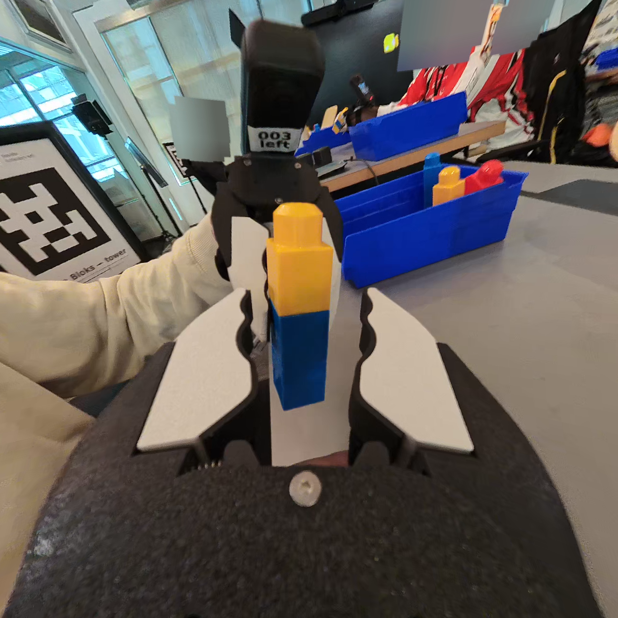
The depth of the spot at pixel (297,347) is 161 mm.
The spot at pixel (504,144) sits 1091 mm from the camera.
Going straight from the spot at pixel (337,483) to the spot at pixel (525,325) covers 340 mm.
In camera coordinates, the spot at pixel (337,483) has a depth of 50 mm.
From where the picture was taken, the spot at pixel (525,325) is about 292 mm away.
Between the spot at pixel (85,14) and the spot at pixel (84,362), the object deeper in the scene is the spot at pixel (85,14).
